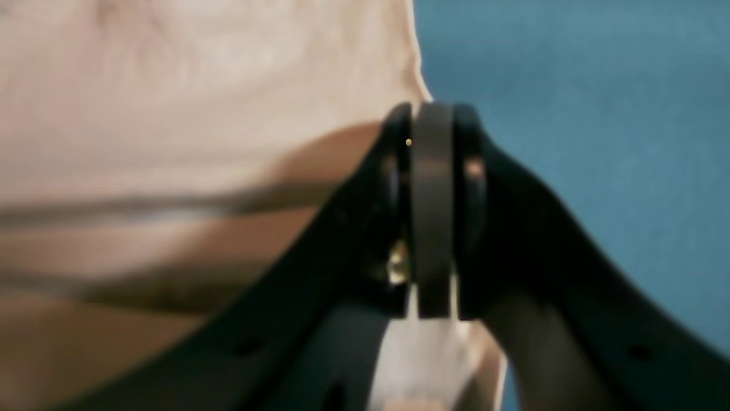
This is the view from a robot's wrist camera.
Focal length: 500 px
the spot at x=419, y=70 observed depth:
6.4 in.
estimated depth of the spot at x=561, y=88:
6.2 in.
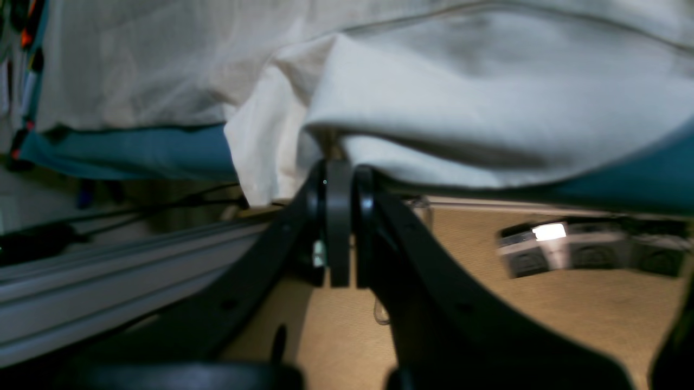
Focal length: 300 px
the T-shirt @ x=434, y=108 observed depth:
4.8 in.
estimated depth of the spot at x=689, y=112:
3.5 in.
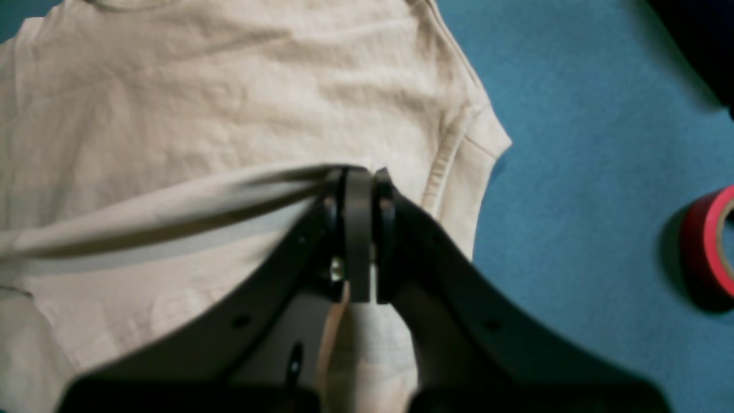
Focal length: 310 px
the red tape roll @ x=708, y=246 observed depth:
4.5 in.
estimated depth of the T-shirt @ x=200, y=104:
7.2 in.
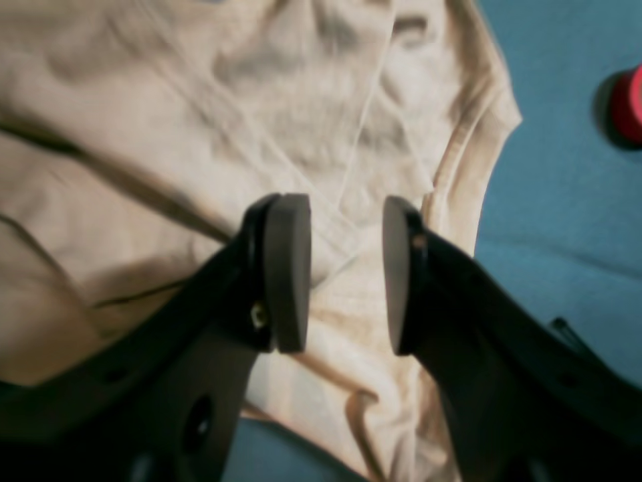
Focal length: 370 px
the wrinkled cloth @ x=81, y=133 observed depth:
6.2 in.
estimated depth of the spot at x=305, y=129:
6.4 in.
